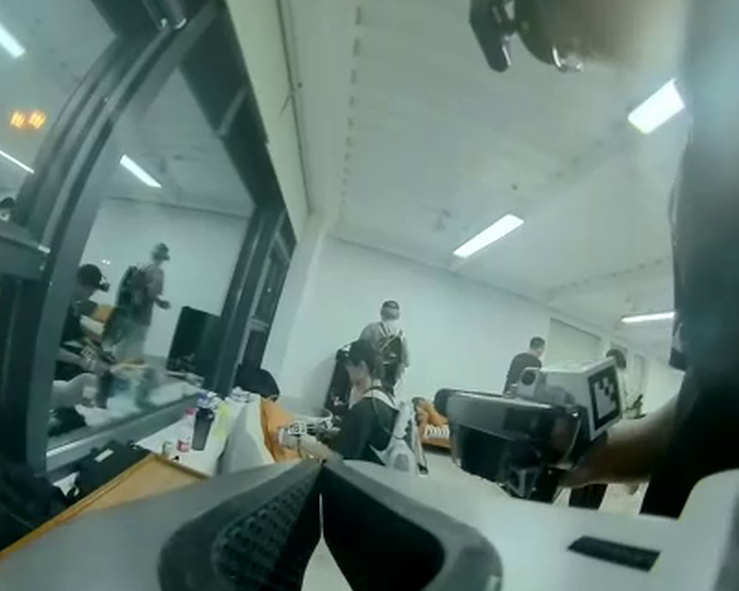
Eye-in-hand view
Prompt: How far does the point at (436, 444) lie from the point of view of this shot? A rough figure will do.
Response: 3.6m

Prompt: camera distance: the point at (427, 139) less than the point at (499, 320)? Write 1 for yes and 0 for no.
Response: 1

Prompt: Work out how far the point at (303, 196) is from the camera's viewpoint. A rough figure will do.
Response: 3.1m

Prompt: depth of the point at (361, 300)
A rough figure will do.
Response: 4.3m

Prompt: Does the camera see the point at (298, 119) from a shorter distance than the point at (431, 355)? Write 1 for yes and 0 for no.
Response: 1

